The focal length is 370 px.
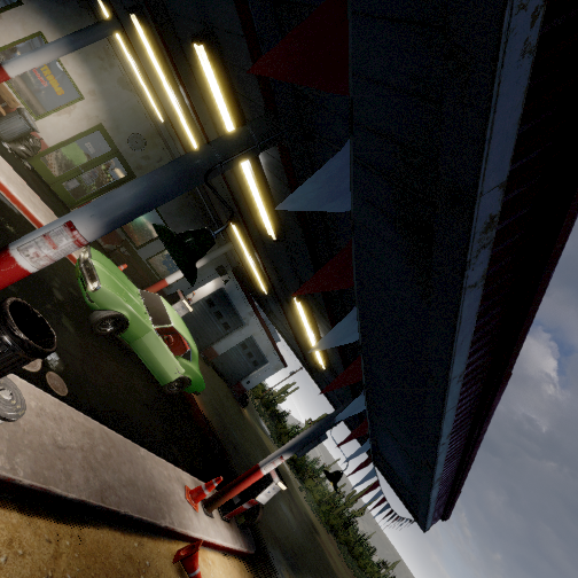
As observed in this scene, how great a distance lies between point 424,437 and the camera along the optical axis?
436 centimetres

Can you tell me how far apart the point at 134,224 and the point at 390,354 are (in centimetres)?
1301

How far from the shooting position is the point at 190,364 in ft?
34.8

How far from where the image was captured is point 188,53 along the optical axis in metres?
5.86

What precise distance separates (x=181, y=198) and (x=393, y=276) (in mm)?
13328

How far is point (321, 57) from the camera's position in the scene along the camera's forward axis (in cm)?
136

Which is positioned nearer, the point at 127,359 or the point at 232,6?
the point at 232,6

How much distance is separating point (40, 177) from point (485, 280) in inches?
563

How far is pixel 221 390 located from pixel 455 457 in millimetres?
18007

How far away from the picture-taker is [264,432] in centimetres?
3367

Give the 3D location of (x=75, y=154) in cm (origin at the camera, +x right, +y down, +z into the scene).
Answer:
(-697, -434, 1292)

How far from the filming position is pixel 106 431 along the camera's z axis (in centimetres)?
572

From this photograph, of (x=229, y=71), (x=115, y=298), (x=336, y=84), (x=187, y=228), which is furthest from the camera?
(x=187, y=228)

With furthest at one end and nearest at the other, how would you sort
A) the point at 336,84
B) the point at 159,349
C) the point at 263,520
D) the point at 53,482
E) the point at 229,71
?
the point at 263,520 > the point at 159,349 > the point at 229,71 > the point at 53,482 > the point at 336,84

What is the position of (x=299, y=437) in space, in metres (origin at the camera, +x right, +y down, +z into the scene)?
(0.26, 3.28, 7.79)

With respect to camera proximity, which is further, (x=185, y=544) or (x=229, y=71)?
(x=185, y=544)

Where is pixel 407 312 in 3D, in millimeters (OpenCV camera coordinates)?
(1220, 252, 3670)

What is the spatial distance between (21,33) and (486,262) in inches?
539

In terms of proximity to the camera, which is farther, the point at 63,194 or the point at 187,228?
the point at 187,228

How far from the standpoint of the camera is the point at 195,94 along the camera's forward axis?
21.1 ft

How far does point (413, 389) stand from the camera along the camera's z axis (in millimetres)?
4741

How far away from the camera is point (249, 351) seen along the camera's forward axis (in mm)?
24136

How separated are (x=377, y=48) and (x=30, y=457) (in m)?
4.88
